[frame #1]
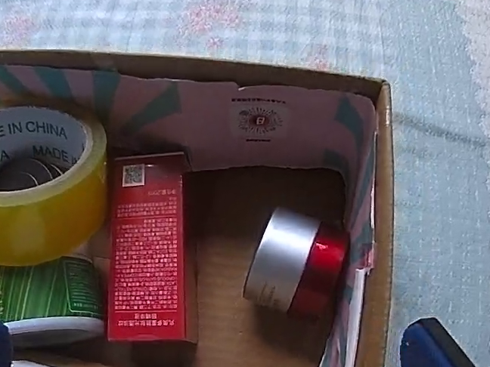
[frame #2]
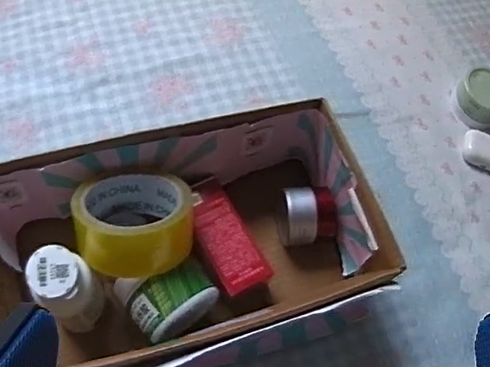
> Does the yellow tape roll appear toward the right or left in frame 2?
Left
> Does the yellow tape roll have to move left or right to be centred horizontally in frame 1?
Right
